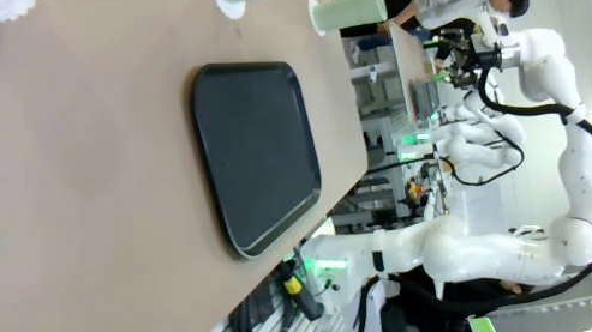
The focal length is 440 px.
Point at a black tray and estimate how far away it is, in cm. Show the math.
Position in the image: (249, 114)
Opposite edges: (237, 64), (278, 235)
Span in pixels = √((278 − 237)² + (235 − 64)²) = 176 px
Physical span ≈ 26.1 cm
Depth = focal length × physical span / span in pixels = 440 × 26.1 / 176 = 65.2 cm
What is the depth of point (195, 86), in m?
0.506
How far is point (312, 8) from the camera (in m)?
0.993
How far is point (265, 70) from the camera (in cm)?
70.8
